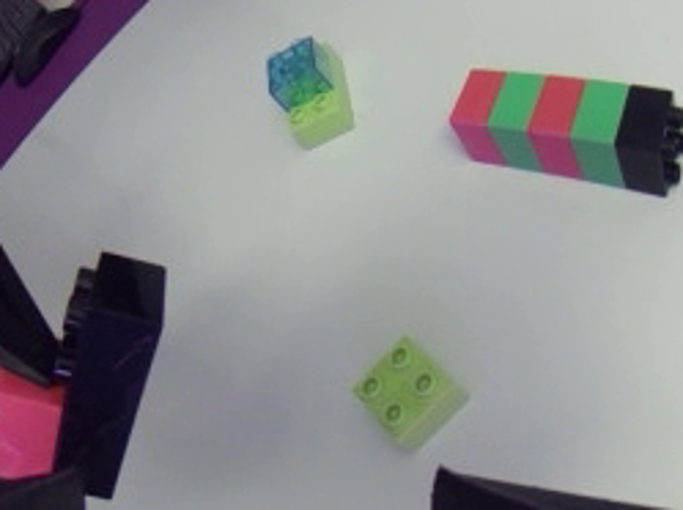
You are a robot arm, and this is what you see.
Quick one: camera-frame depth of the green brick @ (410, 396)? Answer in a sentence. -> The green brick @ (410, 396) is at a depth of 23 centimeters.
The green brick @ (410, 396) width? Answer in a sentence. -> A grasp on the green brick @ (410, 396) requires a jaw opening of about 4 centimeters.
